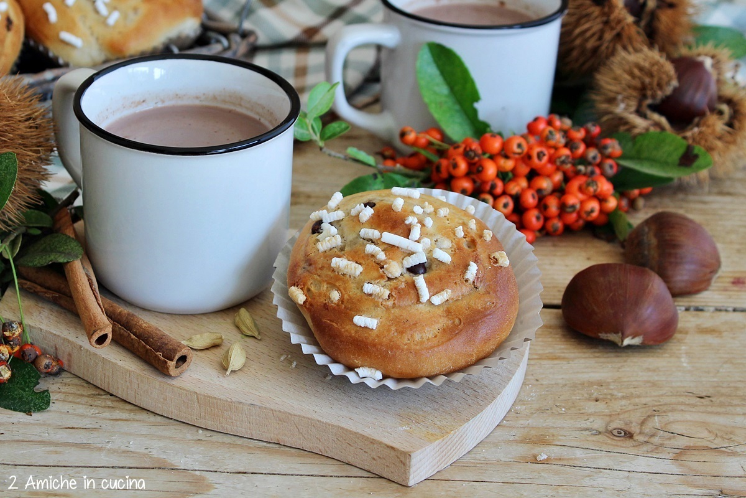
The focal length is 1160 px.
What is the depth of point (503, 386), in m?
0.394
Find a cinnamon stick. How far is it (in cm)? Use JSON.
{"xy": [119, 320], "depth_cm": 40.4}
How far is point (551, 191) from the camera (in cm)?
49.2
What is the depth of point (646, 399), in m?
0.414
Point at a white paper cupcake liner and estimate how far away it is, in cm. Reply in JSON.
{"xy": [500, 354], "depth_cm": 39.2}
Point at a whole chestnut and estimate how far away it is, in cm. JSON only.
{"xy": [620, 304], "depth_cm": 42.6}
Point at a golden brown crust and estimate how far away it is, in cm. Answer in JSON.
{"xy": [403, 311], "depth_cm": 38.0}
